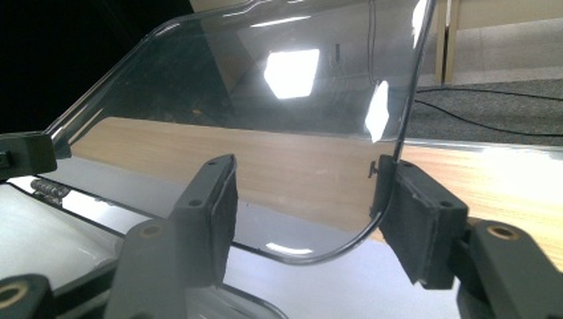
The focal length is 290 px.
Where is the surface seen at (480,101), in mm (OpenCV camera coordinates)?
(778, -224, 1120)

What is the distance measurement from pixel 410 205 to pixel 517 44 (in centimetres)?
164.0

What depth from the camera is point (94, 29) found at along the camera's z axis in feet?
3.76

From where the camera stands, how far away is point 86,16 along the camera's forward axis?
3.653 ft

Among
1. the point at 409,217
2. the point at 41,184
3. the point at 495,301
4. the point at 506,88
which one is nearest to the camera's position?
the point at 495,301

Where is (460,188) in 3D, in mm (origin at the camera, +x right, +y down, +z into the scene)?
(129, 21, 206)

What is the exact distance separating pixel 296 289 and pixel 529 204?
158mm

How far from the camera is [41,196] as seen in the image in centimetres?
15.4

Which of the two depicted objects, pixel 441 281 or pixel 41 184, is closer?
pixel 441 281

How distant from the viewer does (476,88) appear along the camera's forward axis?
1.17m

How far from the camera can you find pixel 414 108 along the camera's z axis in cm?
120.5

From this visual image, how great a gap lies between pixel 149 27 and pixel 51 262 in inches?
46.73

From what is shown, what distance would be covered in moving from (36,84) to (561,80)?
1.91 m

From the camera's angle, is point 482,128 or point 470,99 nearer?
point 482,128

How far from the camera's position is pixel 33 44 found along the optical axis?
1000 millimetres

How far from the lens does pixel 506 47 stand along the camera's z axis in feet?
4.17

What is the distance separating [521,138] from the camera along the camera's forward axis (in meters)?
0.96
